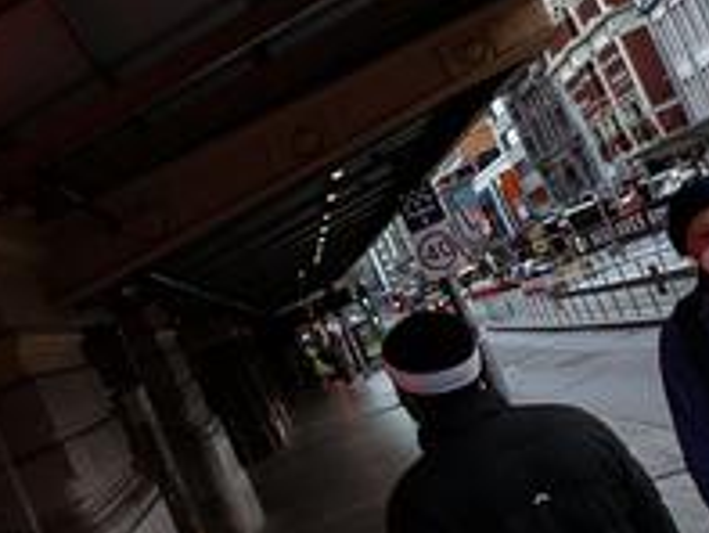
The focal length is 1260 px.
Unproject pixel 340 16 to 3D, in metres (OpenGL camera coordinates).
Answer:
(-0.18, 2.12, -11.19)

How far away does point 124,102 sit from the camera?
8087mm

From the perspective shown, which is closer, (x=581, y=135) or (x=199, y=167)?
(x=199, y=167)

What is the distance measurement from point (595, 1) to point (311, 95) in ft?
234

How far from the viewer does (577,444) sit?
3.35m

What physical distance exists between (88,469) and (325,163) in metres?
3.83

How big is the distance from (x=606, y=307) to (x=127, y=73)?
84.9 ft

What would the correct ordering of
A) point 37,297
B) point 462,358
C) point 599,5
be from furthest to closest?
point 599,5 → point 37,297 → point 462,358

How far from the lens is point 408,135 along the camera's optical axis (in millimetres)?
18361

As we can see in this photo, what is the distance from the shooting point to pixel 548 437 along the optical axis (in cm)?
334

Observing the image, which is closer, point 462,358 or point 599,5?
point 462,358

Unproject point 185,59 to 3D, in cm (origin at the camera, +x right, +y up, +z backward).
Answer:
(-107, 129, -797)

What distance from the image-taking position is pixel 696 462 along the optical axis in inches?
170

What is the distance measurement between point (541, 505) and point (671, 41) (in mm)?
70361

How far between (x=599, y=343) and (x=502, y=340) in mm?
12299

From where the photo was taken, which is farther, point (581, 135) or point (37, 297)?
point (581, 135)

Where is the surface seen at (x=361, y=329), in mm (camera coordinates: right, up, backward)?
(168, -3587, -72949)

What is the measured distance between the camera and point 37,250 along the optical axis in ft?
36.2

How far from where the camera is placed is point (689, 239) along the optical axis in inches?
171

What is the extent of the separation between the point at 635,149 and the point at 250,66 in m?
65.9

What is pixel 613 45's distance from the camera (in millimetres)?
78320

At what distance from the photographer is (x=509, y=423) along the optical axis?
3352 millimetres

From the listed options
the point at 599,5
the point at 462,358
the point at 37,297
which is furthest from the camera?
the point at 599,5
